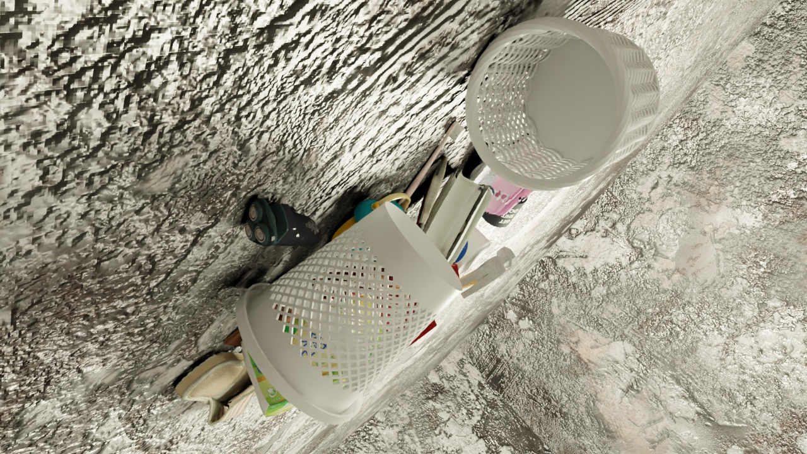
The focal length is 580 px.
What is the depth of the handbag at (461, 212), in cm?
92.3
